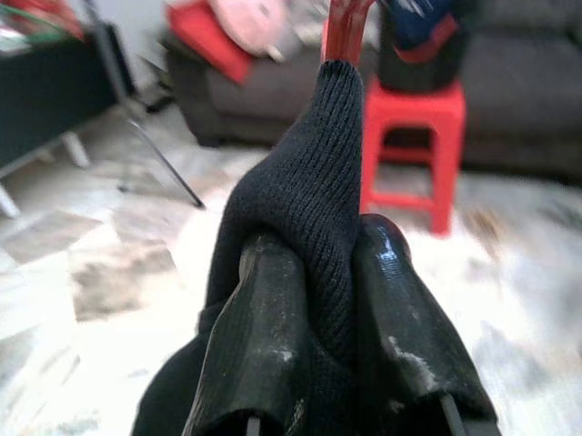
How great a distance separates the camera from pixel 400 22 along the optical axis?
0.882m

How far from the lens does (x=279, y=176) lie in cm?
7.7

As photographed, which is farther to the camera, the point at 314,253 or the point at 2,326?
the point at 2,326

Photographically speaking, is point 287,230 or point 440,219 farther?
point 440,219

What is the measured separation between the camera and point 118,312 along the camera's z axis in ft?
3.420

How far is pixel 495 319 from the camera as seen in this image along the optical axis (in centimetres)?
95.3

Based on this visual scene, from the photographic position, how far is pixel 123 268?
1176 mm

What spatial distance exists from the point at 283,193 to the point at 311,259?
14 millimetres

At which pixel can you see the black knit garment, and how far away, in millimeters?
[317, 181], 78 millimeters

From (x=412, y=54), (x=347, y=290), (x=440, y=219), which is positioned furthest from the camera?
(x=440, y=219)

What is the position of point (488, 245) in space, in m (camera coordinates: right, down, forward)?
(0.624, 0.092, 1.164)

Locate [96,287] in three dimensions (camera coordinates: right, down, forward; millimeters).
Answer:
(-601, 217, 1123)

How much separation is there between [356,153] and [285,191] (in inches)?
0.86

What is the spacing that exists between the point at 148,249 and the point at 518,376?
43.66 inches

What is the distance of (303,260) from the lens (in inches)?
2.86

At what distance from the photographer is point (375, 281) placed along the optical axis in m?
0.066

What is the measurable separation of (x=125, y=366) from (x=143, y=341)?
0.070 m

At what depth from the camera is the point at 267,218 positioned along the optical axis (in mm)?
77
